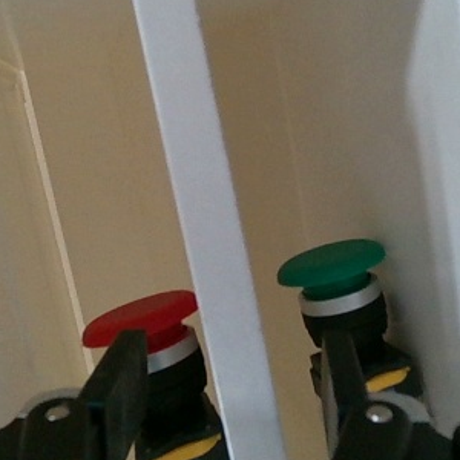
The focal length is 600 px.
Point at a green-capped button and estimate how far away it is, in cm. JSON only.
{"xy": [333, 270], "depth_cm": 20.2}
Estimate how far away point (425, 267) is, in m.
0.173
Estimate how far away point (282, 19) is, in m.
0.245
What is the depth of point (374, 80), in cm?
17.7
